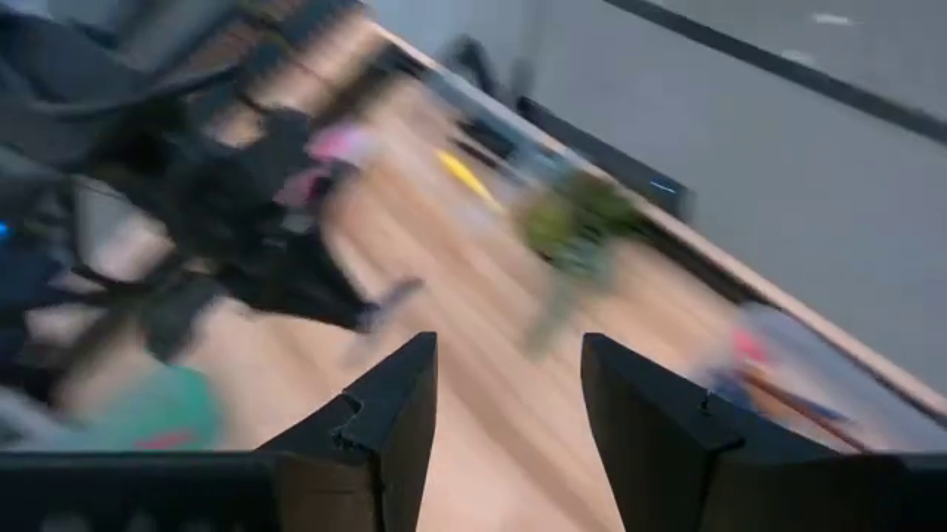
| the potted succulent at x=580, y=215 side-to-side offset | 10.2 centimetres right. |
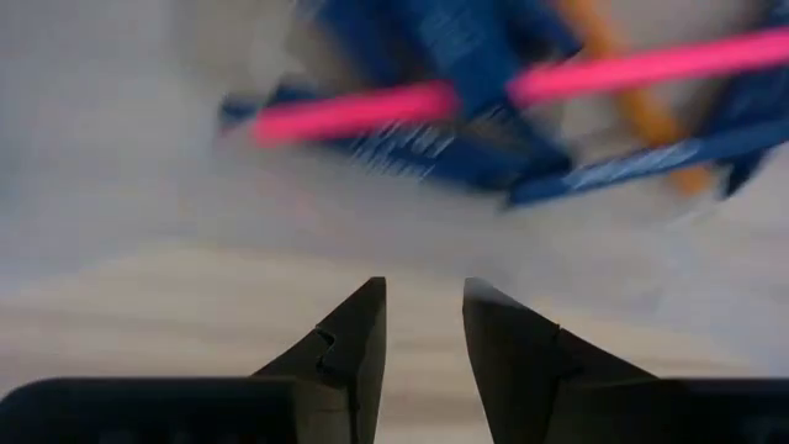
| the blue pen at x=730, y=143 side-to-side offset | 9.0 centimetres right. |
